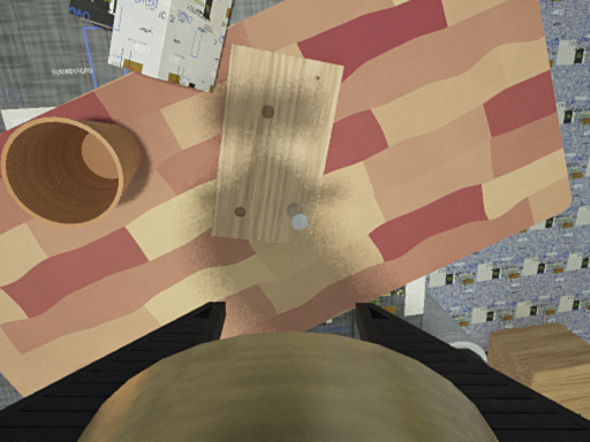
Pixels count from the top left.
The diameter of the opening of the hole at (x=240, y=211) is 11 mm.
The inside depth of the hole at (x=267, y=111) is 6 mm.
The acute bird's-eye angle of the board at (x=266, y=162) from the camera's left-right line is 80°.
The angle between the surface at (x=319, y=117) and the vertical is 90°.
